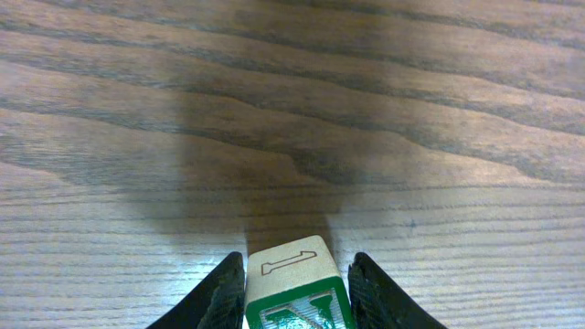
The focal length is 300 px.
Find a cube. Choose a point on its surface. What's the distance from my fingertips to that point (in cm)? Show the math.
Where the fingertips would meet: pixel (291, 270), depth ≈ 9.5 cm
Cube: pixel (297, 300), depth ≈ 8.5 cm
Ahead = object depth − fingertip depth = 8.5 − 9.5 = -1.0 cm
Right of the fingertips ≈ 0.2 cm
Down from the fingertips ≈ 0.5 cm
Straight-line distance = √(ahead² + right² + down²) = √((-1.0)² + 0.2² + 0.5²) = 1.1 cm
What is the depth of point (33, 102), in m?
0.096
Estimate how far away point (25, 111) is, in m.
0.096
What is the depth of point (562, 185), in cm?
12.5
